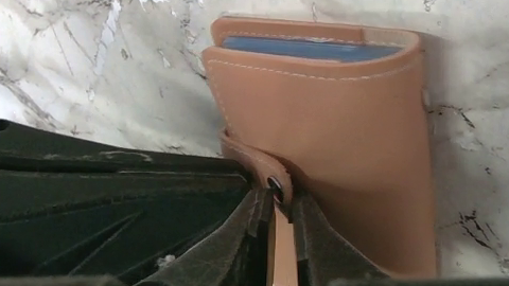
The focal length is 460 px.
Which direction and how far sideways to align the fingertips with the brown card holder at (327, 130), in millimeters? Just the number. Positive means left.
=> -12
